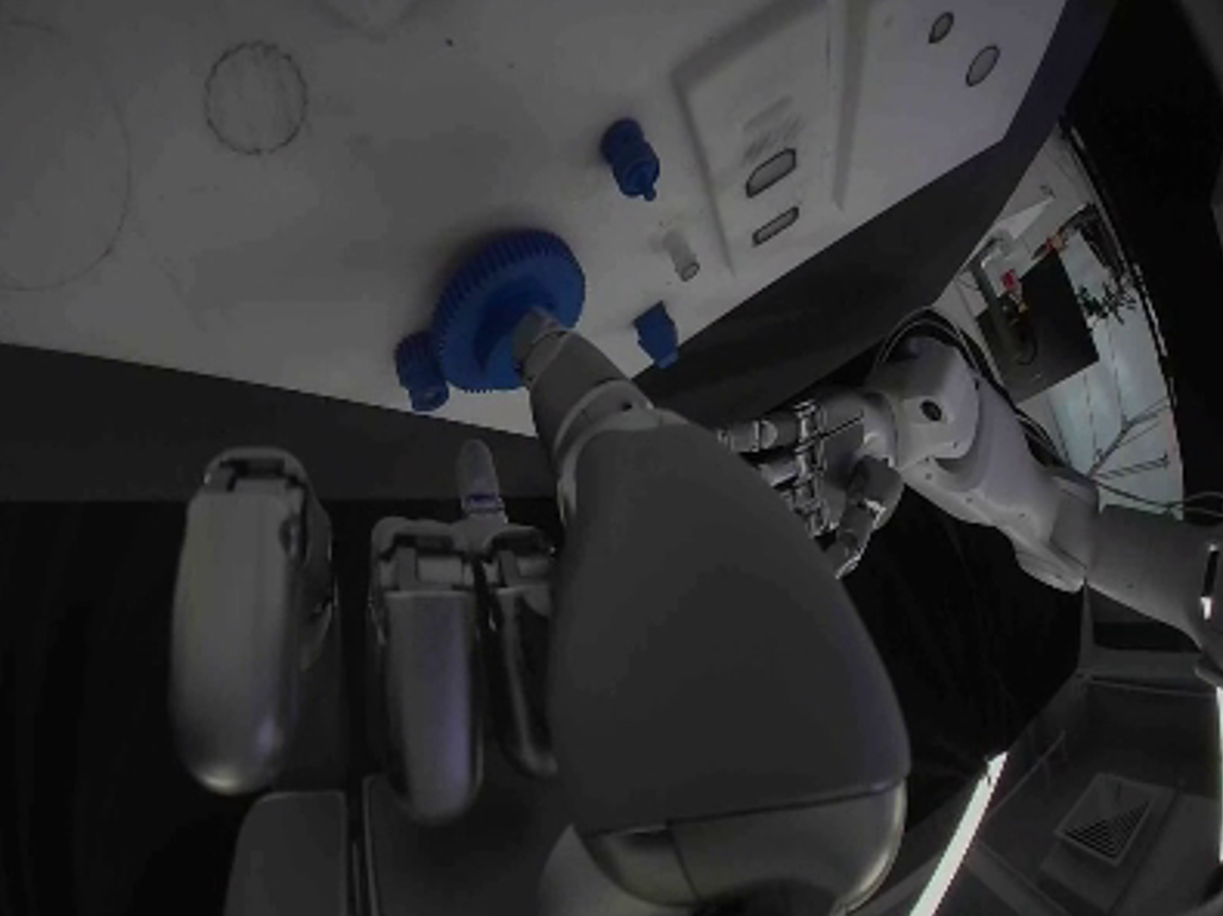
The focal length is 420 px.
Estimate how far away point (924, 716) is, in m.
0.824
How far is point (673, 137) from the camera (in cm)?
12.0
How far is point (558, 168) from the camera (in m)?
0.117
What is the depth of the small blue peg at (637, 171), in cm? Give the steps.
True size ≈ 2.3 cm
Edge pixels: (613, 122), (652, 200)
Apparent size = √((652 - 613)² + (200 - 122)²) = 87 px
Depth = focal length · true size / apparent size = 420 · 2.3 / 87 = 11.1 cm
